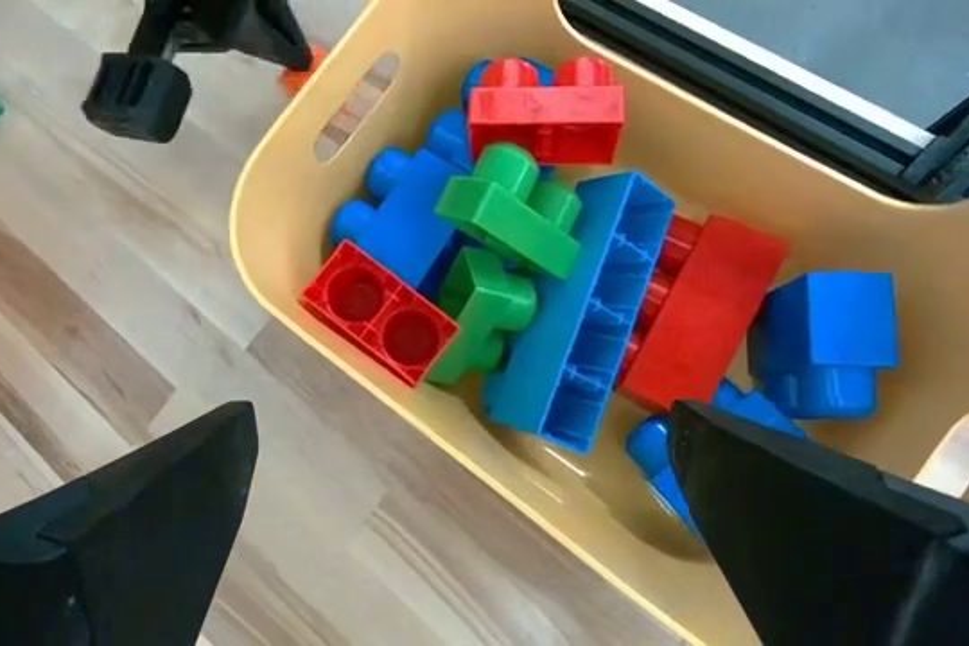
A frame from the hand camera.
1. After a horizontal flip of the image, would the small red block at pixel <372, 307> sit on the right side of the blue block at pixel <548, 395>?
yes
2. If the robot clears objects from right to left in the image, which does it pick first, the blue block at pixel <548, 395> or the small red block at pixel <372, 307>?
the blue block
